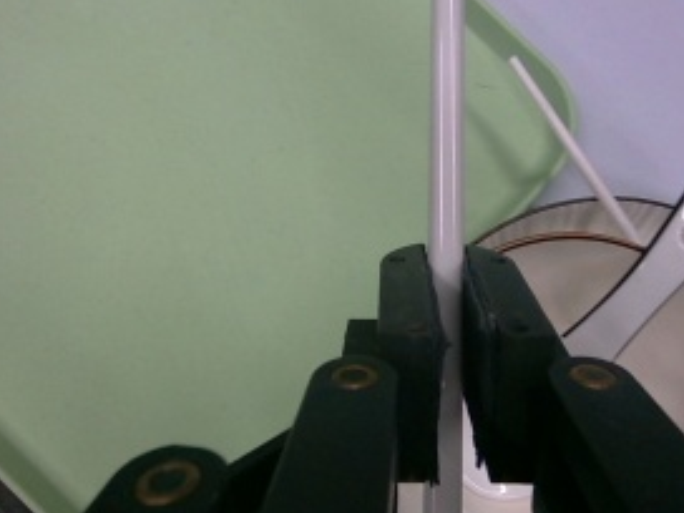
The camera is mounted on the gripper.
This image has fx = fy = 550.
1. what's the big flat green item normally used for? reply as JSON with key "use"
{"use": "carrying or holding food, dishes or other small items"}
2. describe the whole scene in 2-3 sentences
A dark gripper is holding a long pale rod upright in the frame, over a light green tray with rounded corners. To the right is a round, pale dish with a dark rim, with a thin white stick and a wider pale handle-like piece by it. The surface beyond the tray is a pale lavender.
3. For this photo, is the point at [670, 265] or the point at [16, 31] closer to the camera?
The point at [670, 265].
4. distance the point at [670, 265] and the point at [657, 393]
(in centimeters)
Roughly 8.7 cm.
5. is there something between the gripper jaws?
Yes, a long pale rod.
